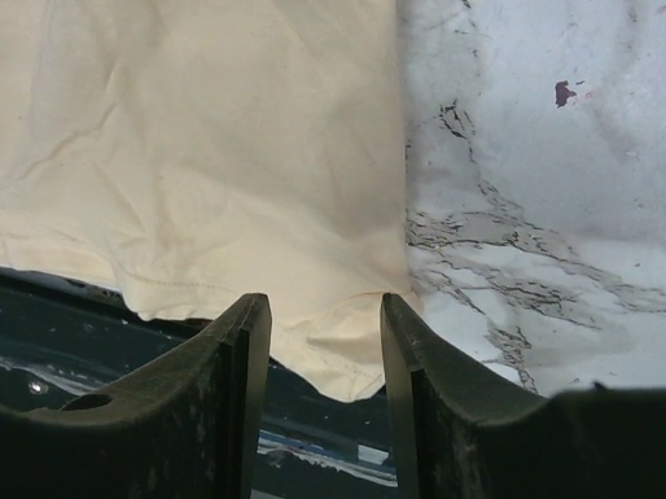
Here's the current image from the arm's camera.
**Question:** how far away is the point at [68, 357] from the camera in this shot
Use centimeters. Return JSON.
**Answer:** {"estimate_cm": 29.6}

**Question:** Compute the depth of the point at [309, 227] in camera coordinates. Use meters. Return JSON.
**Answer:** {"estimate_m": 0.183}

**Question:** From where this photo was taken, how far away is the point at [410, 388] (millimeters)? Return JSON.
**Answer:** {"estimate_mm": 84}

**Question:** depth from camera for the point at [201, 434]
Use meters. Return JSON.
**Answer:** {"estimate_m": 0.082}

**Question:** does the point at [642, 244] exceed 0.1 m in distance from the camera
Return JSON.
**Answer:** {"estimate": true}

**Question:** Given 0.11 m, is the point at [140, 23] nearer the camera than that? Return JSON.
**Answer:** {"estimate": false}

